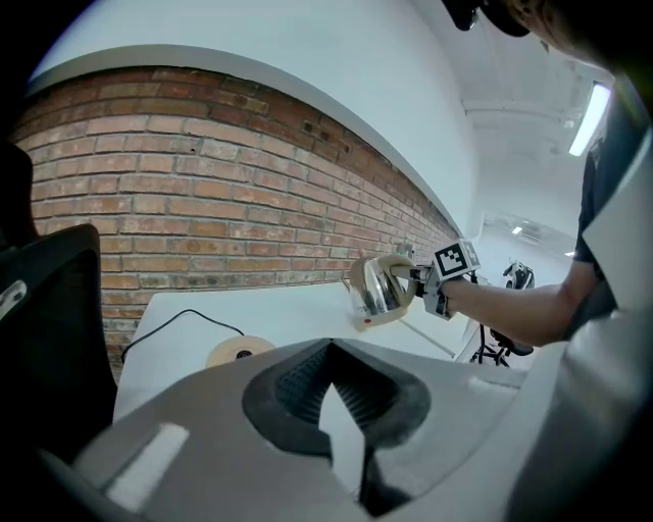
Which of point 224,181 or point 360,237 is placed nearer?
point 224,181

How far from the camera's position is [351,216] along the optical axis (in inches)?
28.70

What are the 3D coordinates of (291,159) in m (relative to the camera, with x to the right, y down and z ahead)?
(-0.136, -0.360, 0.478)

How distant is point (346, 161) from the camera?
607 mm

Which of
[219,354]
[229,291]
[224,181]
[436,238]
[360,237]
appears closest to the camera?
[219,354]

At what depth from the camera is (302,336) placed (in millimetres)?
389

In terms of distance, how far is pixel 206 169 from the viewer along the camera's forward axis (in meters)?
0.34

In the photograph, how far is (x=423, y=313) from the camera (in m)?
0.65

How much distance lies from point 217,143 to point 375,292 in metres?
0.63

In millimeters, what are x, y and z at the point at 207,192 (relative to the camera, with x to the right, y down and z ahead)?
(-363, -206, 365)

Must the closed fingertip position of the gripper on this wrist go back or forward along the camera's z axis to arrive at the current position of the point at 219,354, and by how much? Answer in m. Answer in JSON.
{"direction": "forward", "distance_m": 0.138}

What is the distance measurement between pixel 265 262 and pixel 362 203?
539mm

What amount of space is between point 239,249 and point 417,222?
1.30 m

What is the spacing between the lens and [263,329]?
0.38 metres

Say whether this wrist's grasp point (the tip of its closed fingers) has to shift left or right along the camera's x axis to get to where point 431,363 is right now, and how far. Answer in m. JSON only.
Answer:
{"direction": "right", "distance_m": 0.041}

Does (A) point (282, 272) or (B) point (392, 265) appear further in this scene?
(A) point (282, 272)

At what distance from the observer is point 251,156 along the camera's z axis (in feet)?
1.32

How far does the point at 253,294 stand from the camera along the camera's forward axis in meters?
0.52

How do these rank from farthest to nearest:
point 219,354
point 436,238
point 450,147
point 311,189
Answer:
1. point 436,238
2. point 450,147
3. point 311,189
4. point 219,354

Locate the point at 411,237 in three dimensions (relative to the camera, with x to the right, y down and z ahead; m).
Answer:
(0.679, -0.202, 1.184)

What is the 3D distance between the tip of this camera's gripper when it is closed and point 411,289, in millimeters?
320

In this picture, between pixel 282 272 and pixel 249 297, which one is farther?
pixel 282 272

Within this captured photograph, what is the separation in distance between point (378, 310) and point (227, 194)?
557mm

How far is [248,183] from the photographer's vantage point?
427mm

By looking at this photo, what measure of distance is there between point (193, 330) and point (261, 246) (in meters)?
0.34

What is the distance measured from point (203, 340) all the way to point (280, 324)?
0.20 m

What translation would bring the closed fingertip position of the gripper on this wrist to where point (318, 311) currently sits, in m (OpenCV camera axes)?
(-0.046, 0.122, 0.410)
